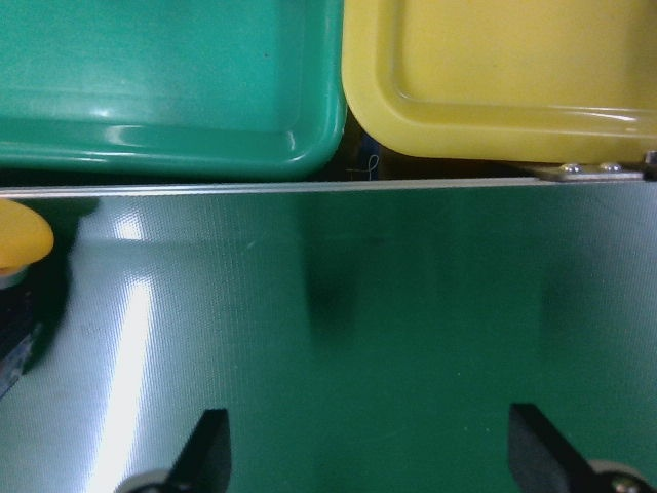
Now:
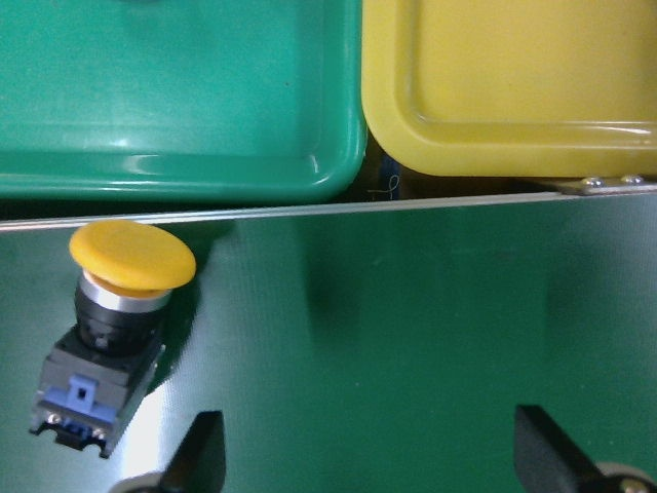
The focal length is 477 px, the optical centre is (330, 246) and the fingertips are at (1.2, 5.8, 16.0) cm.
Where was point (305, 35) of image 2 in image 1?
[286, 4]
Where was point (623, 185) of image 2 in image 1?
[601, 172]
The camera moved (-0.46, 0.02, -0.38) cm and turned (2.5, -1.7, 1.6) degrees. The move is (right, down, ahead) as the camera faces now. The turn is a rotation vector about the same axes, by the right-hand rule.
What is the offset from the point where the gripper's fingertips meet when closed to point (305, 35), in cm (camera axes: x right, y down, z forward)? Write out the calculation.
Same point in image 1: (286, 4)
Lens distortion: small
Without the rotation = (286, 4) rotated by (-2.5, 1.7, -1.6) degrees = (295, 31)
Shift in x = 295 - 305 = -10 px
Pixels from centre = 295 - 330 = -35 px
Depth = (focal length · move right - pixels from centre · move ahead) / shift = (477 · (-0.46) - (-35) · (-0.38)) / (-10) = (-219.42 - 13.3) / (-10) = -232.72 / (-10) = 23.3 cm
Right of the camera = (x - centre x) · depth / focal length = (305 - 330) · 23.3 / 477 = -1.2 cm
Down from the camera = (y - centre y) · depth / focal length = (35 - 246) · 23.3 / 477 = -10.3 cm
From the fingertips = (right, down, depth) - fingertips = (-1.2, -10.3, 23.3) - (1.2, 5.8, 16.0) = (-2.4, -16.1, 7.3) cm
Between the fingers? no
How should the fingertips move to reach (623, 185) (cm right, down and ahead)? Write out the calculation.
Same point in image 1: (601, 172)
Lens distortion: small
Without the rotation = (601, 172) rotated by (-2.5, 1.7, -1.6) degrees = (616, 184)
Shift in x = 616 - 623 = -7 px, too small to triangulate
Depth ≈ 17.6 cm
Right of the camera = (x - centre x) · depth / focal length = (623 - 330) · 17.6 / 477 = 10.8 cm
Down from the camera = (y - centre y) · depth / focal length = (185 - 246) · 17.6 / 477 = -2.3 cm
From the fingertips = (right, down, depth) - fingertips = (10.8, -2.3, 17.6) - (1.2, 5.8, 16.0) = (9.6, -8.1, 1.6) cm
Between the fingers? no
